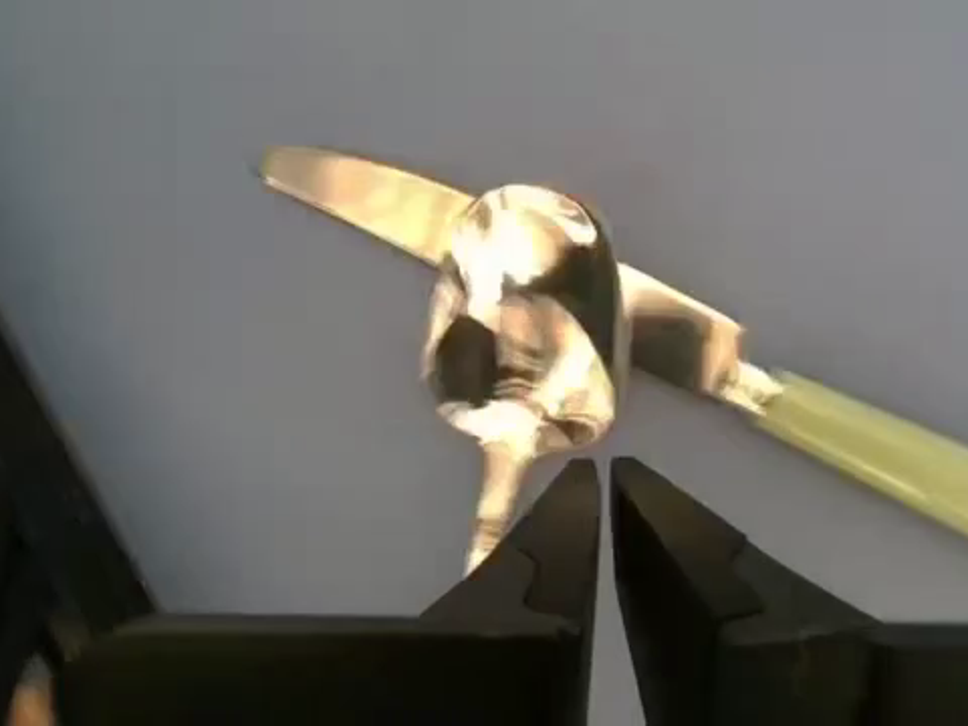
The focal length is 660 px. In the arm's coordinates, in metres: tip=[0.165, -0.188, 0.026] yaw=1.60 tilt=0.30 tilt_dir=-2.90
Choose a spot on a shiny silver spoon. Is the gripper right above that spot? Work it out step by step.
Shiny silver spoon: at (523, 345)
Going straight down, the gripper lands at: (594, 439)
Error right in the picture ≈ -0.013 m
Error up in the picture ≈ 0.023 m
Picture right, in the arm's axes = (cos(yaw), sin(yaw)) = (cos(1.60), sin(1.60)) = (-0.029, 1.000)
Picture up, in the arm's axes = (-sin(yaw), cos(yaw)) = (-1.000, -0.029)
Move = error right * picture right + error up * picture up = -0.013 * (-0.029, 1.000) + 0.023 * (-1.000, -0.029) = (-0.023, -0.014) m
Goal = tip + move = (0.165, -0.188) + (-0.023, -0.014) = (0.142, -0.202) m
Distance to move = sqrt((-0.023)^2 + (-0.014)^2) = 0.027 m
Lined up (within 0.02 m)? 0.027 >= 0.02, so no
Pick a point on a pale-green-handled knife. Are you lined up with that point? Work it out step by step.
Pale-green-handled knife: at (856, 454)
Going straight down, the gripper lands at: (594, 439)
Error right in the picture ≈ 0.057 m
Error up in the picture ≈ -0.002 m
Picture right, in the arm's axes = (cos(yaw), sin(yaw)) = (cos(1.60), sin(1.60)) = (-0.029, 1.000)
Picture up, in the arm's axes = (-sin(yaw), cos(yaw)) = (-1.000, -0.029)
Move = error right * picture right + error up * picture up = 0.057 * (-0.029, 1.000) + (-0.002) * (-1.000, -0.029) = (0.000, 0.057) m
Goal = tip + move = (0.165, -0.188) + (0.000, 0.057) = (0.165, -0.131) m
Distance to move = sqrt(0.000^2 + 0.057^2) = 0.057 m
Lined up (within 0.02 m)? 0.057 >= 0.02, so no
